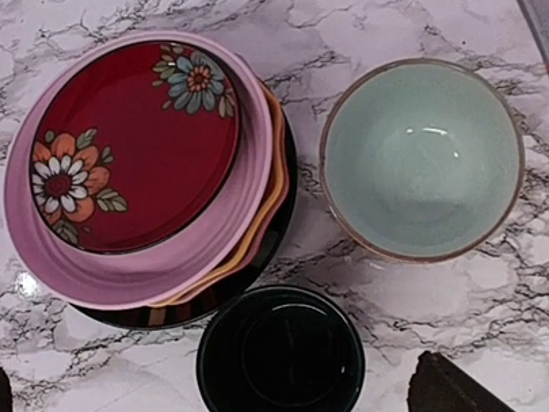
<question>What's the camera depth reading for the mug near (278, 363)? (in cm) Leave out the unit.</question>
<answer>30.8</answer>
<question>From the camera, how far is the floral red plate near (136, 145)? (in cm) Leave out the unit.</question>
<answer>30.4</answer>
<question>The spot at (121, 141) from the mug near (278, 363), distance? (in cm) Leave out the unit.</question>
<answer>18.7</answer>
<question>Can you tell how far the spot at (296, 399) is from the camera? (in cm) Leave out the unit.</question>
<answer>29.9</answer>
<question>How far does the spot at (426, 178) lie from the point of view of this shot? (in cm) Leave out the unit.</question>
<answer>28.2</answer>
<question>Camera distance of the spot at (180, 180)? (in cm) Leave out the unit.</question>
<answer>28.5</answer>
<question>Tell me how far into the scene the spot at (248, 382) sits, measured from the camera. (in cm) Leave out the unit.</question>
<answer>29.9</answer>
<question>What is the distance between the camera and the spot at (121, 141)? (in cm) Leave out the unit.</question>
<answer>30.7</answer>
